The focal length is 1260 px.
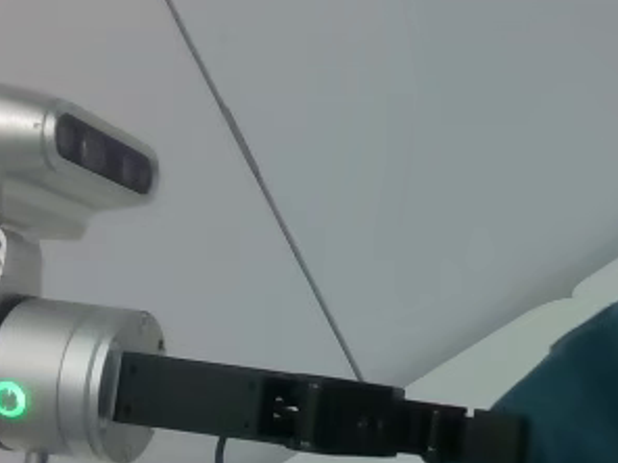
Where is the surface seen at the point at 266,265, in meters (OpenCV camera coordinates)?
(-0.028, 0.023, 0.851)

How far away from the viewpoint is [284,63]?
841 mm

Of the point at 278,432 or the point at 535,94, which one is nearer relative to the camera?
the point at 278,432

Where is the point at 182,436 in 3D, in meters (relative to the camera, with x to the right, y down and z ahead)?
(-0.084, 0.137, 0.847)

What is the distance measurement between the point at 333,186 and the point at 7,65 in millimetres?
215

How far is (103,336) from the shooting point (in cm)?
46.0

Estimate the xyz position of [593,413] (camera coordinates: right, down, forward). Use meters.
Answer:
(0.113, 0.073, 0.492)

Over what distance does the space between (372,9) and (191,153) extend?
0.155 m

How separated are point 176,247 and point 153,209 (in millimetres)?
28

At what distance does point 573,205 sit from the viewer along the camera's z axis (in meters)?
0.915

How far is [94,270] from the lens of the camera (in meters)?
0.819

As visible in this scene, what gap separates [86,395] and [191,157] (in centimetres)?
39.2

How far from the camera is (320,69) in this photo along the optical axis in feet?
2.784

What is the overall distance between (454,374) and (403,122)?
0.176m

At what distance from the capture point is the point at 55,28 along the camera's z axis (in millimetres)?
796

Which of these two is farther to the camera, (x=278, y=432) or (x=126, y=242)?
(x=126, y=242)

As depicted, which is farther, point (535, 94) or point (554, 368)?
point (535, 94)

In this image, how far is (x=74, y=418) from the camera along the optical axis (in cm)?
45.4

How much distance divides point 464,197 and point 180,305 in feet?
0.696

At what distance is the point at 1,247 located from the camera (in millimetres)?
491

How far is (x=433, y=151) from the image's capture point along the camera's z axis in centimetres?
87.8
